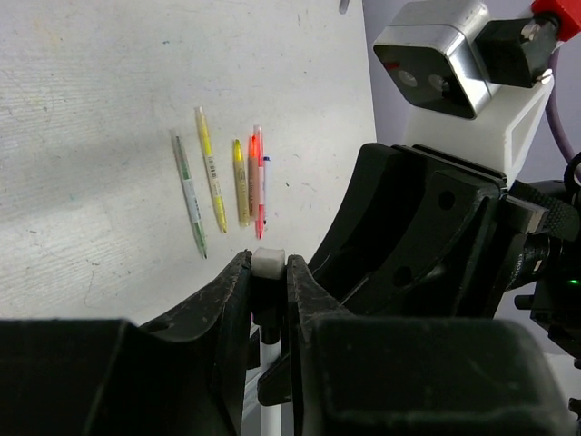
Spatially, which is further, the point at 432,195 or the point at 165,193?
the point at 165,193

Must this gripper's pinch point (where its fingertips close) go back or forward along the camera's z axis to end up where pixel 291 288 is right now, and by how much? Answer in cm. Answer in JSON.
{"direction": "back", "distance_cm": 4.7}

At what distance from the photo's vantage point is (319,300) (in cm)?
9.3

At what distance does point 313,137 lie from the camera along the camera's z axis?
54.4 centimetres

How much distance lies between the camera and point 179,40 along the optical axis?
0.365 metres

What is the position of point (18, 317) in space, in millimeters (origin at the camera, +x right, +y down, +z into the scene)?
(-212, 77, 282)

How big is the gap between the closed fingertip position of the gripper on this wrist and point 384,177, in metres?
0.064

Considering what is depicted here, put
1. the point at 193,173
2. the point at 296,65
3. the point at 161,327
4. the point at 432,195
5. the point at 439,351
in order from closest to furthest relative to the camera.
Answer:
the point at 439,351
the point at 161,327
the point at 432,195
the point at 193,173
the point at 296,65

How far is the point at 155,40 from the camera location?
0.347 m

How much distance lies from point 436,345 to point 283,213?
0.476 m

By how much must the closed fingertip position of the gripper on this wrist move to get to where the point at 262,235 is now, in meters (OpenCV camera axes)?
(-0.023, 0.002, 0.331)

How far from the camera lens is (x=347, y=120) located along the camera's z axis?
610 millimetres

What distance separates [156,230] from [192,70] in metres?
0.175

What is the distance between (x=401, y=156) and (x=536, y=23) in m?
0.065

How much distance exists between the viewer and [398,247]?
0.143m

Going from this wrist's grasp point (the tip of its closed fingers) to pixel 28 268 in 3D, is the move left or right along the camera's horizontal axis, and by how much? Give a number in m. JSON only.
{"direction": "left", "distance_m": 0.200}

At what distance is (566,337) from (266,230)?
33.9 centimetres

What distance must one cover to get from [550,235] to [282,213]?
1.181 ft

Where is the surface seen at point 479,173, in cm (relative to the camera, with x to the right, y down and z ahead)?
(7.6, -1.9, 13.8)

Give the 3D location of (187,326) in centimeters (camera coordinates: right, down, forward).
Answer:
(-2.0, 2.2, 7.4)

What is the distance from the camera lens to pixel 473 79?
0.132m

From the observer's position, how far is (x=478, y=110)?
14.1 centimetres

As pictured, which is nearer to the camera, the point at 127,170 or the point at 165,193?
the point at 127,170

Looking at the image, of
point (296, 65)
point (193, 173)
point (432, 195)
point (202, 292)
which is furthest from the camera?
point (296, 65)

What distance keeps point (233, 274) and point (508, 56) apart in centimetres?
12.0

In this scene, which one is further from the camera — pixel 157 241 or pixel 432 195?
pixel 157 241

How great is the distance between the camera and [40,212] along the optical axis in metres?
0.287
